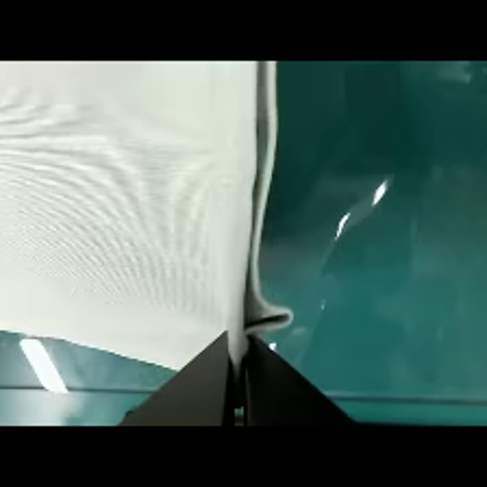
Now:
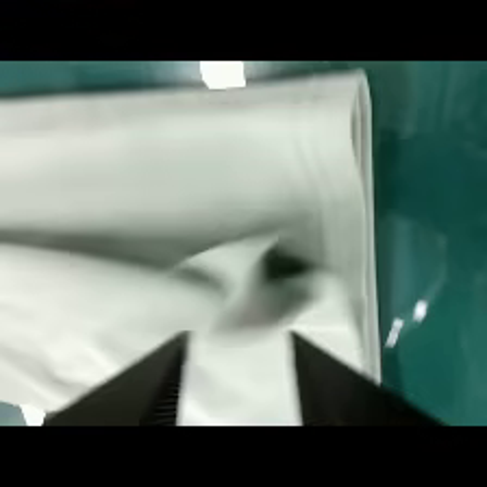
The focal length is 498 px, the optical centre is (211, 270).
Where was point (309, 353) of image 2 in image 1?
on the gripper
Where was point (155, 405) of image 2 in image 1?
on the gripper
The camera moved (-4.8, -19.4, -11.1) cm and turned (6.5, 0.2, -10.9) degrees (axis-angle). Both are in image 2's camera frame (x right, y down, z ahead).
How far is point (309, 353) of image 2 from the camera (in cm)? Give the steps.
Match in image 1: it moves with the camera, so can't triangulate
Depth by eye ≈ 15.4 cm
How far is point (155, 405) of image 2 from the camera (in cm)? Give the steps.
Match in image 1: it moves with the camera, so can't triangulate
Depth by eye ≈ 12.0 cm
